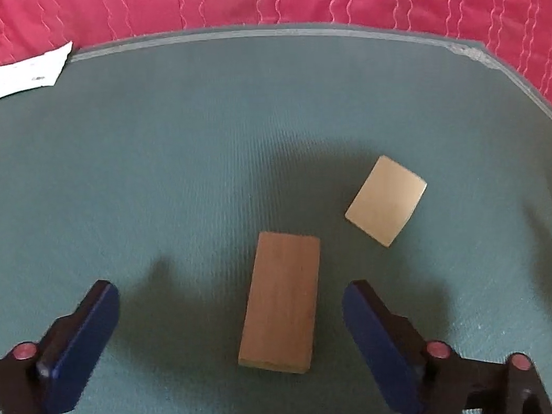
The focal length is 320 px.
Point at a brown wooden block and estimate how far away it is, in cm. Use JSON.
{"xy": [277, 340], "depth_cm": 11.2}
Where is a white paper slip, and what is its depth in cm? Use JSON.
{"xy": [41, 71], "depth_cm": 33.7}
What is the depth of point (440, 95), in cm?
25.7
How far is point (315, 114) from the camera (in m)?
0.23
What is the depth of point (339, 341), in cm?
12.1
